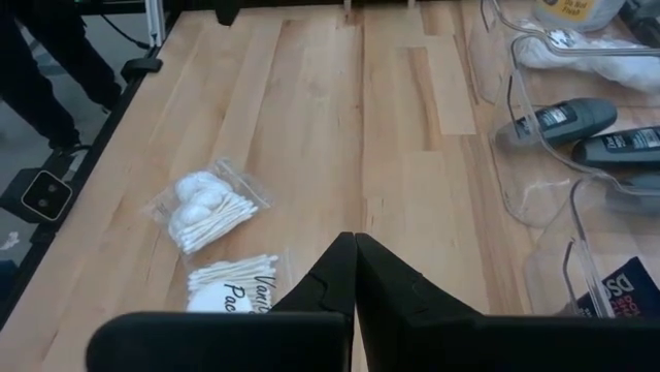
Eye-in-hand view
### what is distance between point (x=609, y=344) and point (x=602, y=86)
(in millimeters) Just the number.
526

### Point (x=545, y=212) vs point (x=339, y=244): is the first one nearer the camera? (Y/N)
N

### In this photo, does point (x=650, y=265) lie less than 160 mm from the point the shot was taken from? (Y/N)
N

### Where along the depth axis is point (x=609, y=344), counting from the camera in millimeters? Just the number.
34

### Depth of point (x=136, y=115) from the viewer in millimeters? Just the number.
458

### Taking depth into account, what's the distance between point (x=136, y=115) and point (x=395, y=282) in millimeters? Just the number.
492

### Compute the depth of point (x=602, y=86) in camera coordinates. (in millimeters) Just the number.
422

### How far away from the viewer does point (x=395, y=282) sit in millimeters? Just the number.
71

